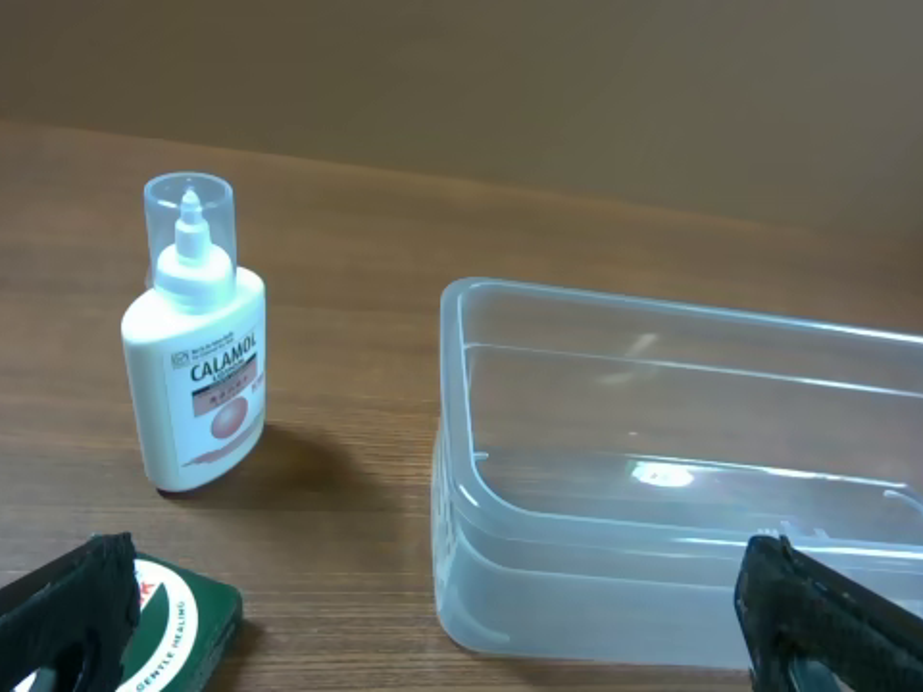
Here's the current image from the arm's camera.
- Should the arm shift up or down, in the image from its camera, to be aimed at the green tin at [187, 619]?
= down
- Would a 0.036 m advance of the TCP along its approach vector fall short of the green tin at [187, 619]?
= yes
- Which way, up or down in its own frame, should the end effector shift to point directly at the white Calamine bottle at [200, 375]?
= down
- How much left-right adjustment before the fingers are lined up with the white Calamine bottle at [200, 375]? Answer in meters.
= 0.093 left
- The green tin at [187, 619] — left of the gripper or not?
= yes
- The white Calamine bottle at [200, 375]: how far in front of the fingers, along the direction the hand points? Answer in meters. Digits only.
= 0.142
